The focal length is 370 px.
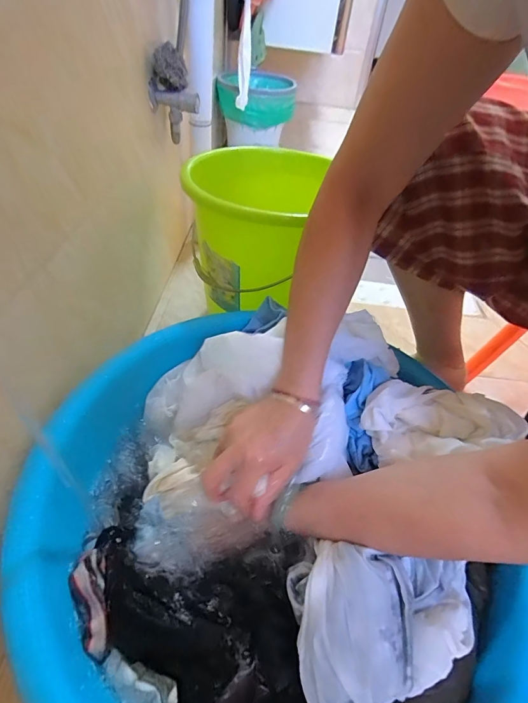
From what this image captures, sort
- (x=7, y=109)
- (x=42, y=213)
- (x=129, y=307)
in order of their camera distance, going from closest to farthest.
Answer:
(x=7, y=109) → (x=42, y=213) → (x=129, y=307)

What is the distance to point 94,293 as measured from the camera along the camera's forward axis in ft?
1.657

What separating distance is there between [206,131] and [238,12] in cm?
75.2

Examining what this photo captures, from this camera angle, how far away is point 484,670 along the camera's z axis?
0.975 ft

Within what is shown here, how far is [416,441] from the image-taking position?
36.0 cm

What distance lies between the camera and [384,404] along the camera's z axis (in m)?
0.377

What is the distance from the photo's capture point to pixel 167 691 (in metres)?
0.289

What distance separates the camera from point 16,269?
342 millimetres

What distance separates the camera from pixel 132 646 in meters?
0.301

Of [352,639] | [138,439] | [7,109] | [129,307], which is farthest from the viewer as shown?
[129,307]

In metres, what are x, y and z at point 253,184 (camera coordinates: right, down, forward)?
(-0.020, -0.316, 0.693)

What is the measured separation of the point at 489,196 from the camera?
374 millimetres

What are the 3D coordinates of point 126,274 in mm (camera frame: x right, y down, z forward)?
(-236, -131, 629)

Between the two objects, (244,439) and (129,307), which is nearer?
(244,439)

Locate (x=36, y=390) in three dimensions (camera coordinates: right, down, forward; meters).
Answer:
(-0.237, 0.041, 0.384)

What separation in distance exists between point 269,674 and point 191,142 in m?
0.923

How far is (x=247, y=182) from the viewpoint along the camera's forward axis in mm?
688

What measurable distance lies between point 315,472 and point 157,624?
0.191 meters

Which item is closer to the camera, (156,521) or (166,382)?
(156,521)

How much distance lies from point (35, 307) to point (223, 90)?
108.5 cm

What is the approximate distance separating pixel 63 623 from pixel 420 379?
45.1 cm

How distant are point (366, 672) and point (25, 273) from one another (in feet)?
1.423
